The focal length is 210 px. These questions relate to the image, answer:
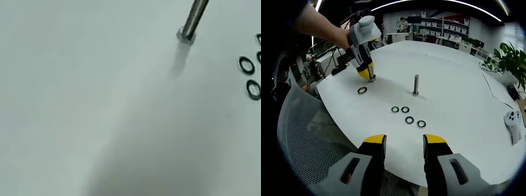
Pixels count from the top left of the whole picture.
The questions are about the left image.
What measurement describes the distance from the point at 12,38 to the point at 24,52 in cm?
2.7

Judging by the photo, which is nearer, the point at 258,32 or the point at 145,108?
the point at 145,108

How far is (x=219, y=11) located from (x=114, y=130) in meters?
0.174

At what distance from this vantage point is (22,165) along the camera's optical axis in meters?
0.135

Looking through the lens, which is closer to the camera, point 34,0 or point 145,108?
point 145,108

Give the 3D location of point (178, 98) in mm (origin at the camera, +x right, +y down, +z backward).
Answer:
(37, -1, -162)

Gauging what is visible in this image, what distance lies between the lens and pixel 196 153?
0.481 ft

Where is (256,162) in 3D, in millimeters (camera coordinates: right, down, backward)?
(105, 46, -147)

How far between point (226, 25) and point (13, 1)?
0.757ft

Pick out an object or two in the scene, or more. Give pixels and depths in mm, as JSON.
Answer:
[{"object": "taller bolt", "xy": [196, 12], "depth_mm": 153}]

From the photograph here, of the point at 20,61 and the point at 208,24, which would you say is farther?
the point at 208,24

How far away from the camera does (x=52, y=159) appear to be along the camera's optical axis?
0.138 m

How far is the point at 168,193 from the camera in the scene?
0.135 meters

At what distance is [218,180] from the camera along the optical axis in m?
0.140

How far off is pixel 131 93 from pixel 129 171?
0.058 meters

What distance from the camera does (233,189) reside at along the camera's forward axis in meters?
0.138

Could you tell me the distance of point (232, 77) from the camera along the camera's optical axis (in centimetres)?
17.4

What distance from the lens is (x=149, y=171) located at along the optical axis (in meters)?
0.140
